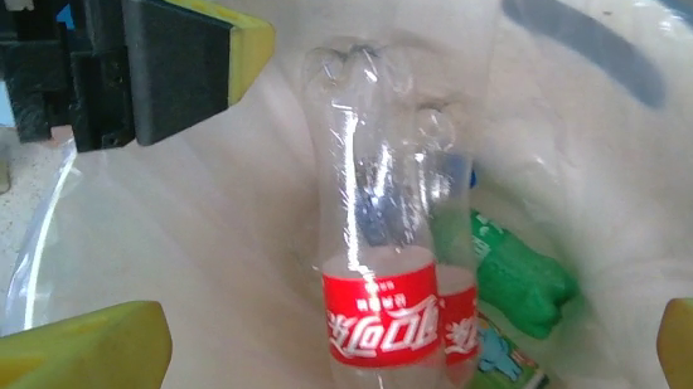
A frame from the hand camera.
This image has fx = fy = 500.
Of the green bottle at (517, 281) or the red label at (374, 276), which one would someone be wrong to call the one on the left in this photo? the green bottle
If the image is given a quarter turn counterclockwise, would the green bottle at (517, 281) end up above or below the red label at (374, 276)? above
